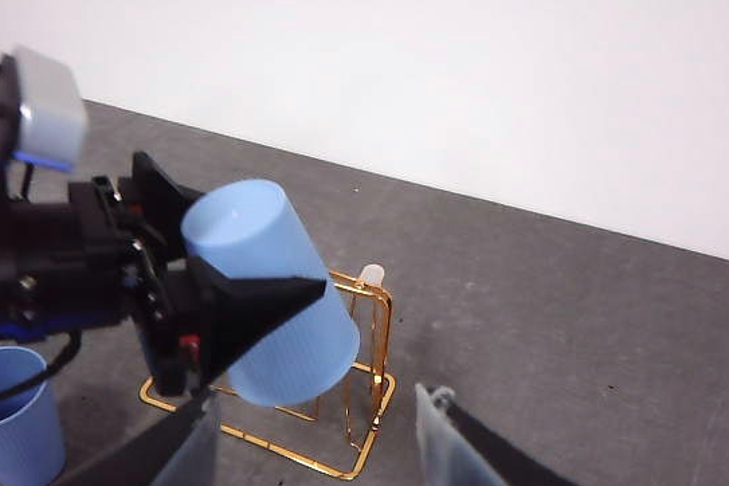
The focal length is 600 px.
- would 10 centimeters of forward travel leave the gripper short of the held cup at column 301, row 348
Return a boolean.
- true
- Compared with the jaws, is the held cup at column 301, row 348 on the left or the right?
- The held cup at column 301, row 348? left.
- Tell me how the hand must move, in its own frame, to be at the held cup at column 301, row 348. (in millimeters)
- The gripper should go 16 millimeters left, 83 millimeters down and 200 millimeters forward.
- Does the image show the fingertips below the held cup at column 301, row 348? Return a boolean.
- True.
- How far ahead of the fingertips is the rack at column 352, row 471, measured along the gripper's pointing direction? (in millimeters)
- Looks like 333 millimeters.
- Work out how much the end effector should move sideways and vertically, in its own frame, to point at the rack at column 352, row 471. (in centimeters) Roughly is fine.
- The alignment correction needed for the rack at column 352, row 471 in the tool frame is 2 centimeters right and 27 centimeters down.
